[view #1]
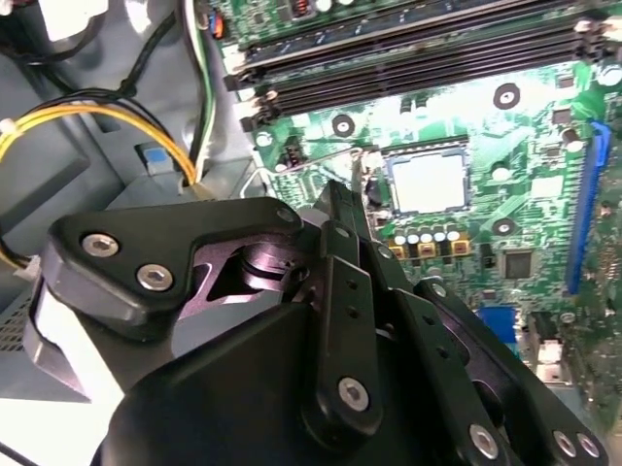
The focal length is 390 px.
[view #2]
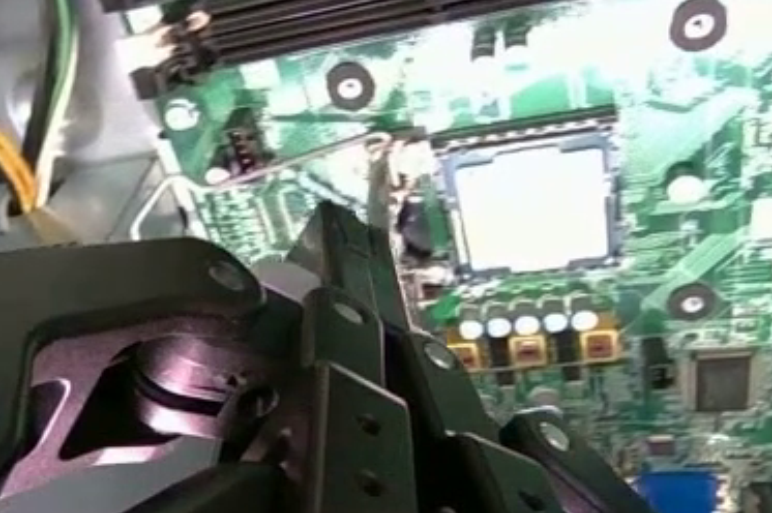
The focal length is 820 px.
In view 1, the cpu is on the right.
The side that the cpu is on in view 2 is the right.
